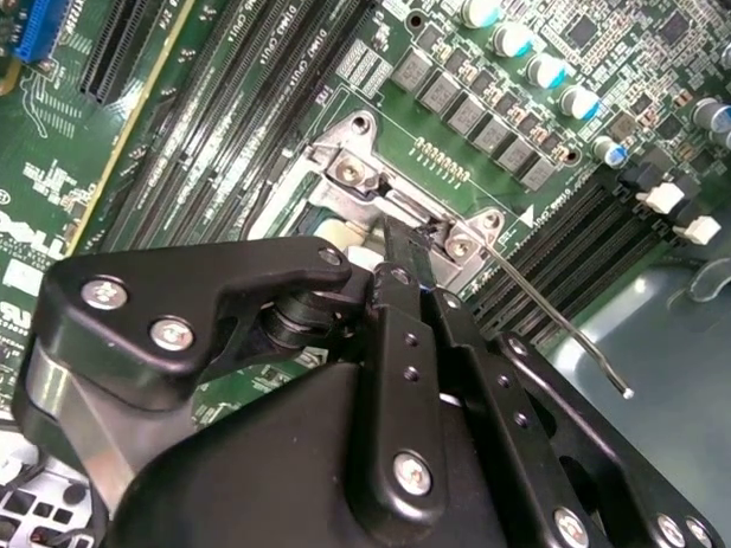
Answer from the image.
shallower of the spot at (279, 373) and the spot at (85, 240): spot at (85, 240)
the spot at (716, 103) distance from viewpoint (centimeters): 14.1
est. distance the spot at (470, 161) to the spot at (85, 240) (centimeters): 13.1
camera-to-spot at (470, 161) distance (centimeters): 15.2
